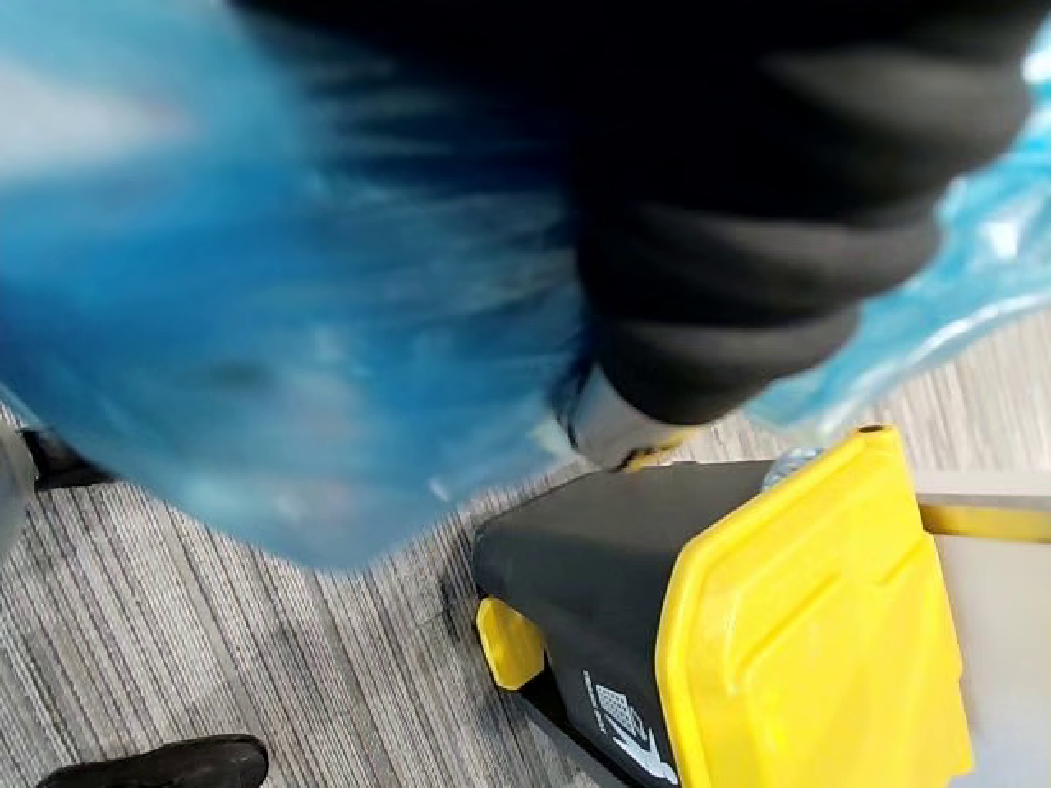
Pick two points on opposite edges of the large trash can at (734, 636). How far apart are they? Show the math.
Real size ≈ 47.2 cm
Endpoints: (495, 677), (946, 600)
Apparent size = √((946 - 495)² + (677 - 600)²) = 458 px
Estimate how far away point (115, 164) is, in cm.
6.3
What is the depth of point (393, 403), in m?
0.093
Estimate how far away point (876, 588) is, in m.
0.355
